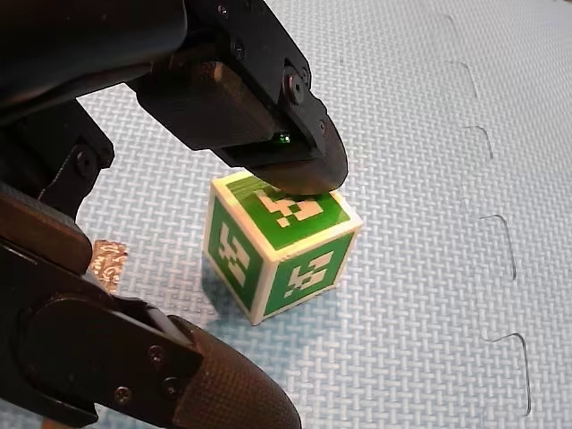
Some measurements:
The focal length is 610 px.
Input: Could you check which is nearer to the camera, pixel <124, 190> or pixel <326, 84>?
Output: pixel <124, 190>
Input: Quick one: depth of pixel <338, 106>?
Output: 0.274 meters
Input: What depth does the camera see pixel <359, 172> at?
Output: 0.252 meters
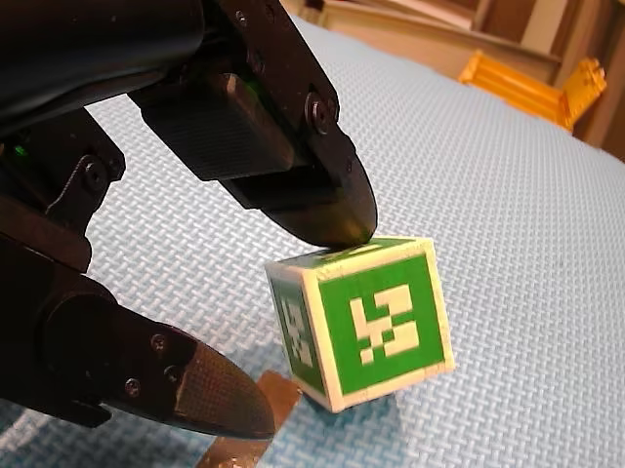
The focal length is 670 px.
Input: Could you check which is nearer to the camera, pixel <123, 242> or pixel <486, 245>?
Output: pixel <123, 242>
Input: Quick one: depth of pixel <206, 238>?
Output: 0.238 meters
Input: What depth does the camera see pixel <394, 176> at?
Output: 0.303 meters
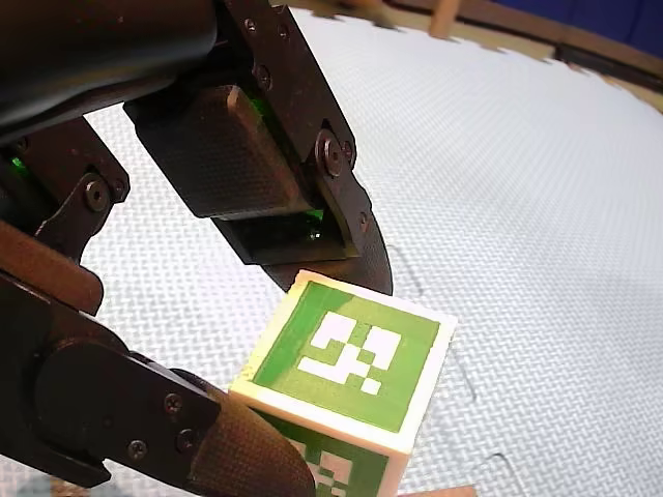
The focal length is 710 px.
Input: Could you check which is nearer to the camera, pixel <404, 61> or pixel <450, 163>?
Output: pixel <450, 163>
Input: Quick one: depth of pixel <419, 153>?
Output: 0.382 meters
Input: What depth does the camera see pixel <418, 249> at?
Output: 0.314 meters
